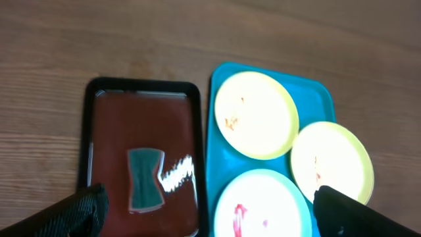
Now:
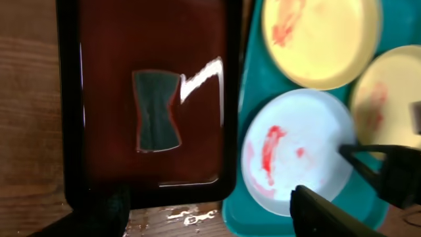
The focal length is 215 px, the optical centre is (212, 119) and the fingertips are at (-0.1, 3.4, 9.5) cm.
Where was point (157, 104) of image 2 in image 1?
[145, 171]
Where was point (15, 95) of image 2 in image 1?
[38, 175]
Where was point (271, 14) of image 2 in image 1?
[221, 111]
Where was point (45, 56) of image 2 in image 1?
[66, 145]
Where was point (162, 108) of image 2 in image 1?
[149, 175]
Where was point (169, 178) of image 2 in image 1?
[155, 236]
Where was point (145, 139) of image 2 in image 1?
[135, 200]
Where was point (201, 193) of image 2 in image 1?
out of view
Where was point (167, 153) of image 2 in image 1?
[153, 213]
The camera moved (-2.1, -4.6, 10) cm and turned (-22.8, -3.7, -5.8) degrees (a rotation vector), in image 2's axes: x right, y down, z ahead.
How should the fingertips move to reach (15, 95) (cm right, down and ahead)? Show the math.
Match in image 1: (38, 175)
Lens distortion: small
Without the rotation = (38, 175) rotated by (22.8, 3.7, 5.8) degrees = (61, 71)
Disparity in x = 61 - 15 = 46 px
Pixels from centre = 61 - 212 = -151 px
Depth = (focal length · move right - pixels from centre · move ahead) / disparity = (215 · (-2.1) - (-151) · 10) / 46 = (-451.5 - (-1510)) / 46 = 1058.5 / 46 = 23.0 cm
Right of the camera ≈ -21.4 cm
Down from the camera ≈ -2.5 cm
Offset = (right, down, depth) - fingertips = (-21.4, -2.5, 23.0) - (-0.1, 3.4, 9.5) = (-21.3, -5.9, 13.5) cm
Would the fingertips close on that exact spot? no
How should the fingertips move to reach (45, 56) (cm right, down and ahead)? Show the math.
Match in image 1: (66, 145)
Lens distortion: small
Without the rotation = (66, 145) rotated by (22.8, 3.7, 5.8) degrees = (82, 44)
Disparity in x = 82 - 45 = 37 px
Pixels from centre = 82 - 212 = -130 px
Depth = (focal length · move right - pixels from centre · move ahead) / disparity = (215 · (-2.1) - (-130) · 10) / 37 = (-451.5 - (-1300)) / 37 = 848.5 / 37 = 22.9 cm
Right of the camera ≈ -18.0 cm
Down from the camera ≈ -6.7 cm
Offset = (right, down, depth) - fingertips = (-18.0, -6.7, 22.9) - (-0.1, 3.4, 9.5) = (-17.9, -10.1, 13.4) cm
Would the fingertips close on that exact spot? no
